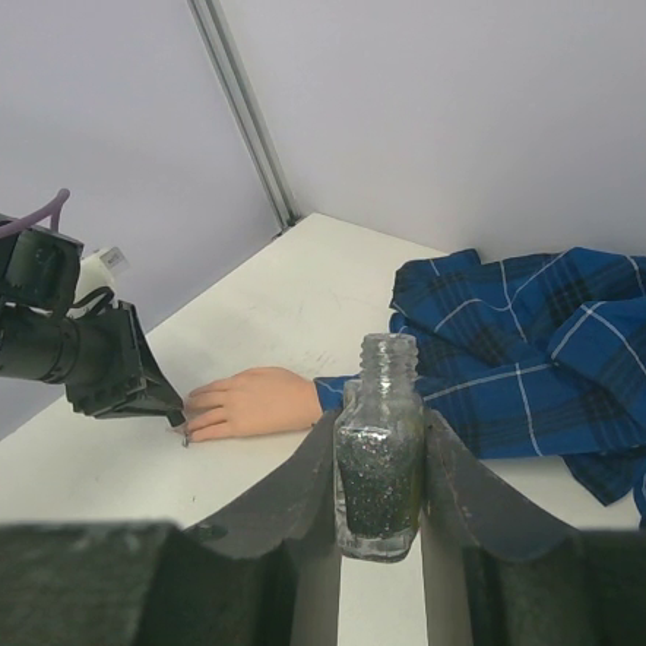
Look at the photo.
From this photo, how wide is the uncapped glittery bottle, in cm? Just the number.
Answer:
1.8
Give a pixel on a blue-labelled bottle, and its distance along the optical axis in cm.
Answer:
not in frame
